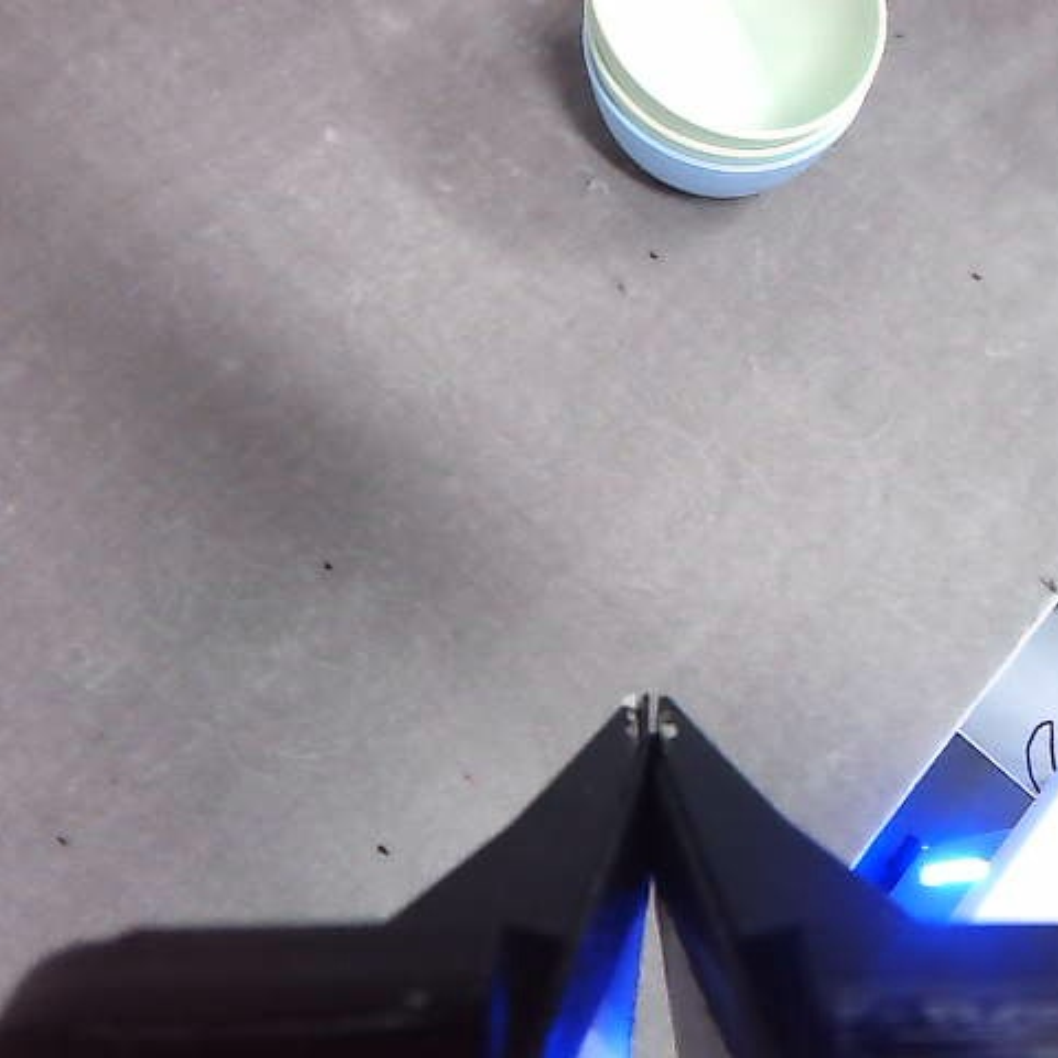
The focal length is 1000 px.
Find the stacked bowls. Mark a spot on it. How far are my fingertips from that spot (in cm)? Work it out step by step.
Where the fingertips would meet: pixel (648, 732), depth ≈ 13.3 cm
Stacked bowls: pixel (737, 91), depth ≈ 52.4 cm
Forward = object depth − fingertip depth = 52.4 − 13.3 = 39.1 cm
Right of the fingertips ≈ 4.6 cm
Down from the fingertips ≈ -25.6 cm
Distance = √(forward² + right² + down²) = √(39.1² + 4.6² + (-25.6)²) = 47.0 cm
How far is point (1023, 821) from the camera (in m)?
0.47
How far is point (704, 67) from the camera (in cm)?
52.3
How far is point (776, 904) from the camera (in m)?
0.08
